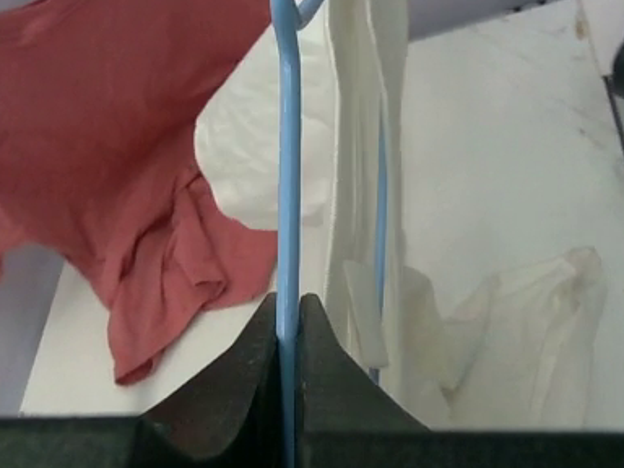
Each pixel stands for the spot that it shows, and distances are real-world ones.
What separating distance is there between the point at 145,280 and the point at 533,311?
42.7 cm

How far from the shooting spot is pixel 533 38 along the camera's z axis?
72.9 cm

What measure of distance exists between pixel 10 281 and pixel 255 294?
35.1 cm

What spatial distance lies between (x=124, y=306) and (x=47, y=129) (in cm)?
21.6

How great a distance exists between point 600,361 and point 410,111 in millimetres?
365

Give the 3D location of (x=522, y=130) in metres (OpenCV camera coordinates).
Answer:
(0.223, -0.109, 0.668)

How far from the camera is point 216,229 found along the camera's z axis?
0.76m

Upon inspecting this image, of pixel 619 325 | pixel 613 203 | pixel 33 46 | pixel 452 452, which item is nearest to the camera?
pixel 452 452

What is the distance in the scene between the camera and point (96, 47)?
67.0 centimetres

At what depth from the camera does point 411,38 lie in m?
0.85

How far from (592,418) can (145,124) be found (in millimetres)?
593

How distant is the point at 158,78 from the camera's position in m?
0.74

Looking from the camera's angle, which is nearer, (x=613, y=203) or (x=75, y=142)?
(x=613, y=203)

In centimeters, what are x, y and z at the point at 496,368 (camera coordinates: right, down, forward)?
(16.0, 11.6, 54.5)

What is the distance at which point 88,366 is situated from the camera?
0.75 metres

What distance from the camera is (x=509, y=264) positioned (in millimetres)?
593

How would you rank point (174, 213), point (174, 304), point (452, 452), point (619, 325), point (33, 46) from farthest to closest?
point (174, 213) > point (174, 304) > point (33, 46) > point (619, 325) > point (452, 452)

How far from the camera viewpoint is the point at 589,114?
25.29 inches

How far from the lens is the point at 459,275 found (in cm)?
60.9

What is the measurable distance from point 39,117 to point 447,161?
17.63 inches

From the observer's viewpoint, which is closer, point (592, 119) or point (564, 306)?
point (564, 306)

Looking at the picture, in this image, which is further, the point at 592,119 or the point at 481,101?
the point at 481,101

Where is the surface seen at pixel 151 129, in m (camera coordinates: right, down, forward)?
(-0.203, -0.133, 0.806)
